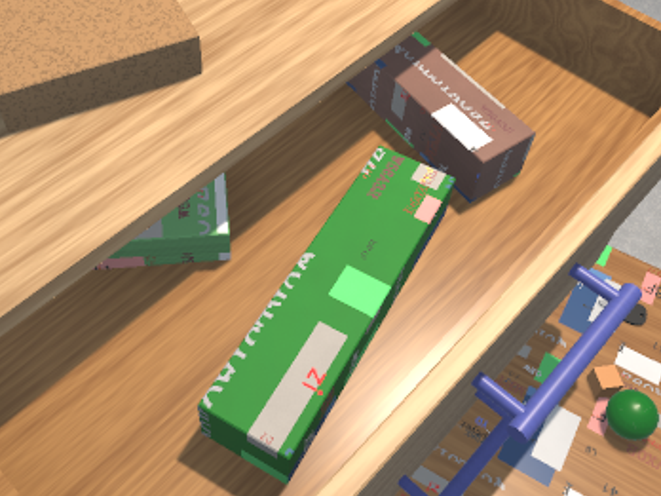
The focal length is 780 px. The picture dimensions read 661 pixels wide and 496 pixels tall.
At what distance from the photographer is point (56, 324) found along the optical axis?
0.423 meters

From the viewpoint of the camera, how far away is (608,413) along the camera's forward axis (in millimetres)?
701

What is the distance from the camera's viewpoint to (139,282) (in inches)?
17.38

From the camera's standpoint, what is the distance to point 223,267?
1.480 feet

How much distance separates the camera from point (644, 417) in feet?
2.241

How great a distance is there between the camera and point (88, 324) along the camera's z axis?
0.424m

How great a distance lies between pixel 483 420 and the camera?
71.4 centimetres

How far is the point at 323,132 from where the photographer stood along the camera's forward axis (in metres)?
0.516

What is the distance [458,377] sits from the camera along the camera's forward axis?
0.343 metres
